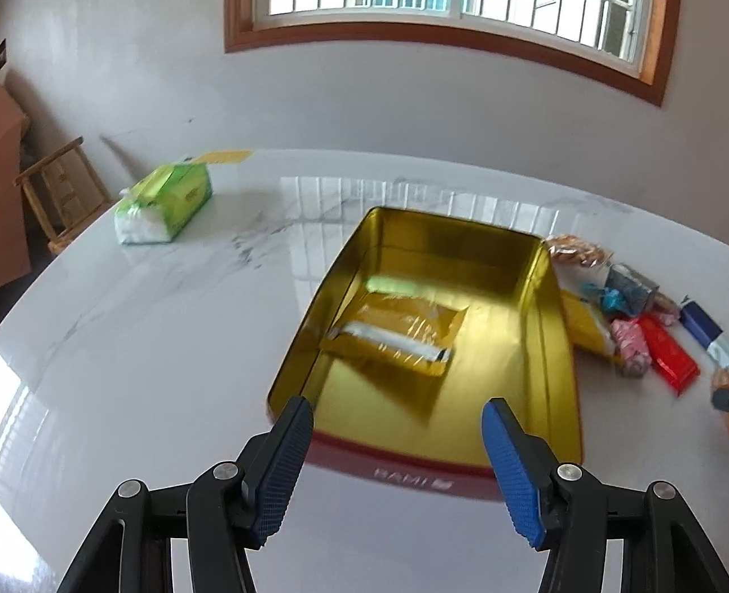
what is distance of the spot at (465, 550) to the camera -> 6.1 inches
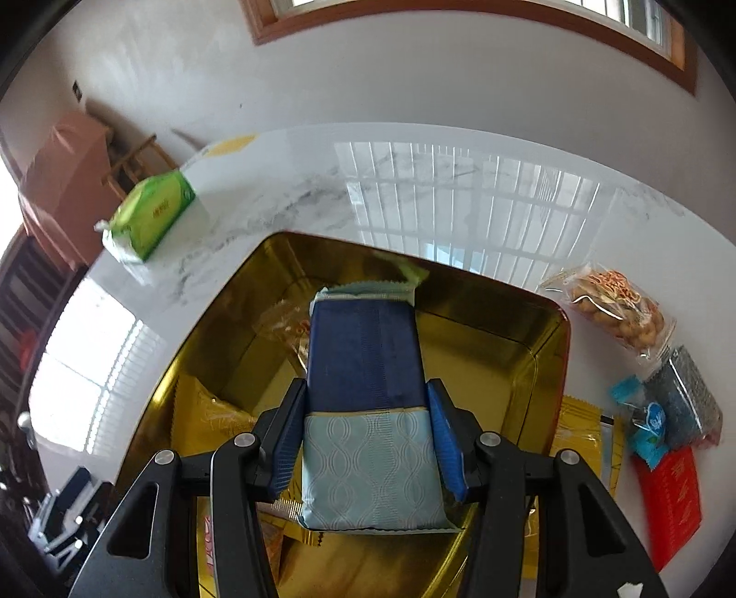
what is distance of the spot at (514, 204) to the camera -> 8.7 inches
